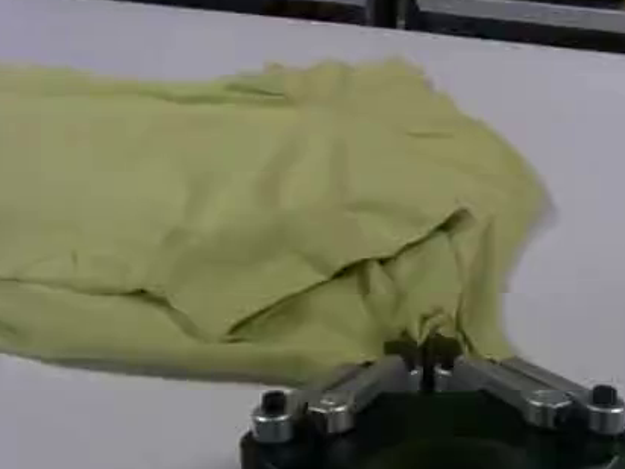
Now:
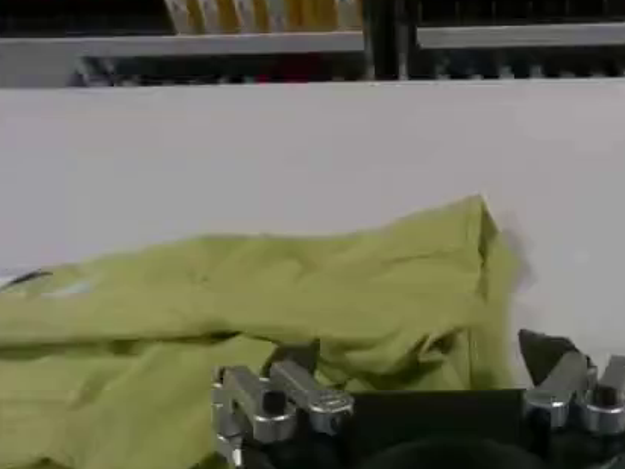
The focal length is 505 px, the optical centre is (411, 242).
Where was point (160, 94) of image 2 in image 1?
[168, 15]
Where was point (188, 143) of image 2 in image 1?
[200, 61]
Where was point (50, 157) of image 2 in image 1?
[62, 57]
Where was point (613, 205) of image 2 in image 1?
[591, 156]
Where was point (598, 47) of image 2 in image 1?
[588, 33]
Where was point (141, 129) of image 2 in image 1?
[152, 44]
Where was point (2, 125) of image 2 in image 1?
[7, 22]
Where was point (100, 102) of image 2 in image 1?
[108, 14]
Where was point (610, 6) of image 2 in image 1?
out of view
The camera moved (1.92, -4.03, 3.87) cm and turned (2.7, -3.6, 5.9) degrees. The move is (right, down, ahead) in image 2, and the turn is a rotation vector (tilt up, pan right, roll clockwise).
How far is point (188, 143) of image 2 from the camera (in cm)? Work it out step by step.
Match in image 1: (200, 61)
Lens distortion: small
Corrected for the turn = (200, 61) rotated by (-2.7, 3.6, -5.9) degrees = (224, 111)
Disparity in x = 224 - 188 = 36 px
Pixels from centre = 224 - 411 = -187 px
Depth = (focal length × move right - pixels from centre × move ahead) / disparity = (505 × 1.92 - (-187) × 3.87) / 36 = (969.6 - (-723.69)) / 36 = 1693.29 / 36 = 47.0 cm
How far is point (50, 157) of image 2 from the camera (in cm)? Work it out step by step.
Match in image 1: (62, 57)
Lens distortion: small
Corrected for the turn = (62, 57) rotated by (-2.7, 3.6, -5.9) degrees = (97, 123)
Disparity in x = 97 - 50 = 47 px
Pixels from centre = 97 - 411 = -314 px
Depth = (focal length × move right - pixels from centre × move ahead) / disparity = (505 × 1.92 - (-314) × 3.87) / 47 = (969.6 - (-1215.18)) / 47 = 2184.78 / 47 = 46.5 cm
